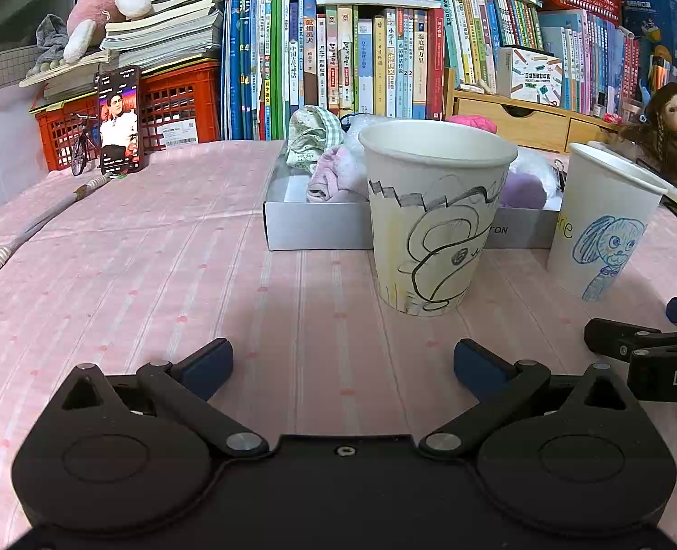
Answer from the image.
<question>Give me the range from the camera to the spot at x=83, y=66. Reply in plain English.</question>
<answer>It's roughly 34.0 cm from the lens.</answer>
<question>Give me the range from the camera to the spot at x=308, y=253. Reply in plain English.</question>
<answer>It's roughly 22.0 cm from the lens.</answer>
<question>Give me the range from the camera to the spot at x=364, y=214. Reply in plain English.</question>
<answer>It's roughly 20.6 cm from the lens.</answer>
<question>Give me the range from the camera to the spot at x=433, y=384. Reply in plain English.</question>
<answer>It's roughly 13.9 cm from the lens.</answer>
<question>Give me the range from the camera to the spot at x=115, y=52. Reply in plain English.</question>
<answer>It's roughly 34.2 cm from the lens.</answer>
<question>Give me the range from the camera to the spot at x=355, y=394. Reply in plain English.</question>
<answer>It's roughly 13.6 cm from the lens.</answer>
